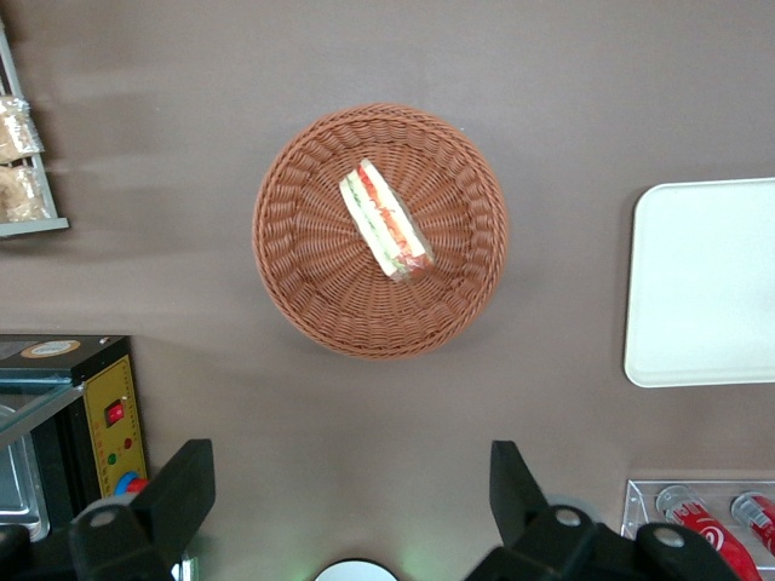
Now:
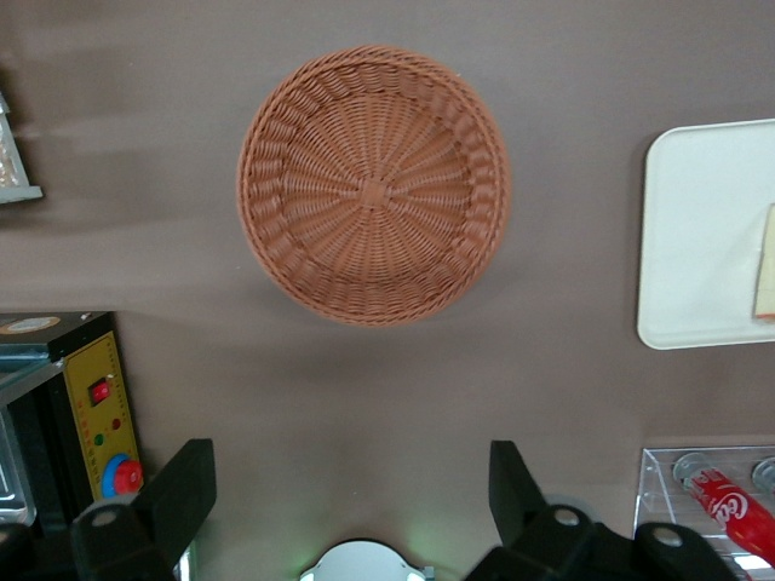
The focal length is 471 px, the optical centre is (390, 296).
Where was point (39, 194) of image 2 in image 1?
[65, 225]
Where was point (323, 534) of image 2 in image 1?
[321, 553]
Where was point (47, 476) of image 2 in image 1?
[64, 494]
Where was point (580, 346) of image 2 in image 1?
[570, 382]
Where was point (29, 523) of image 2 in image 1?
[42, 537]
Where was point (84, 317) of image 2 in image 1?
[102, 342]
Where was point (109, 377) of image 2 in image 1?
[123, 398]
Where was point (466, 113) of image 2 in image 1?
[468, 166]
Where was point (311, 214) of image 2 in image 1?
[321, 252]
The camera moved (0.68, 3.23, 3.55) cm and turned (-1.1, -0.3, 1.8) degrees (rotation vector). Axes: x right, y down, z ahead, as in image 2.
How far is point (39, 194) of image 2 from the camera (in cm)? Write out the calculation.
Same point in image 1: (65, 225)
Lens distortion: small
Without the rotation = (65, 225) rotated by (1.1, 0.3, -1.8) degrees = (65, 226)
Shift in y = 226 - 194 = 32 px
Pixels from centre = 226 - 296 = -70 px
Depth = (focal length · move down - pixels from centre · move ahead) / shift = (471 · 3.23 - (-70) · 3.55) / 32 = (1521.33 - (-248.5)) / 32 = 1769.83 / 32 = 55.3 cm
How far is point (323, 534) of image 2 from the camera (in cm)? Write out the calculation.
Same point in image 1: (321, 553)
Lens distortion: small
Without the rotation = (321, 553) rotated by (1.1, 0.3, -1.8) degrees = (332, 543)
Shift in x = 332 - 323 = 9 px, too small to triangulate
Estimated depth ≈ 68.9 cm
